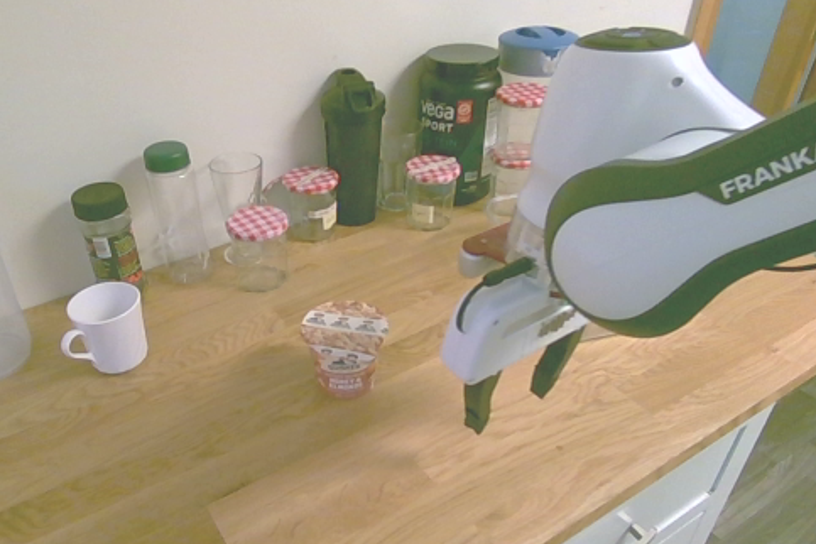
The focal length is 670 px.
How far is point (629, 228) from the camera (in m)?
0.340
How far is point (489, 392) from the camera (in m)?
0.577
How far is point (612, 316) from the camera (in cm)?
36.6
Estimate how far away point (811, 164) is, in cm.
28.2
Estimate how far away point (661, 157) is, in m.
0.358
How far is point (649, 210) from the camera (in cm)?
33.3
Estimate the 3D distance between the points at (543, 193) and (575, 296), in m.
0.122
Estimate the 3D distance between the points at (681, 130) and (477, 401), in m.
0.277
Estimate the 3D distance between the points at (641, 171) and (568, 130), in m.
0.107
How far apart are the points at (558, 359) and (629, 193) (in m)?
0.309
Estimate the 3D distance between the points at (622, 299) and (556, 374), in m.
0.297
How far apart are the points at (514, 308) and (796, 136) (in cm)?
23.5
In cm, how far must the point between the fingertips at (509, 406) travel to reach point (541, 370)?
4.7
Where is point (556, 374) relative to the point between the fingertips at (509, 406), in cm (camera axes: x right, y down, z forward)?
4.3, -3.2, -0.7
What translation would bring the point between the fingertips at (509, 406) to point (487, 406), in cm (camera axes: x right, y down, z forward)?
-3.5, -0.7, -5.3
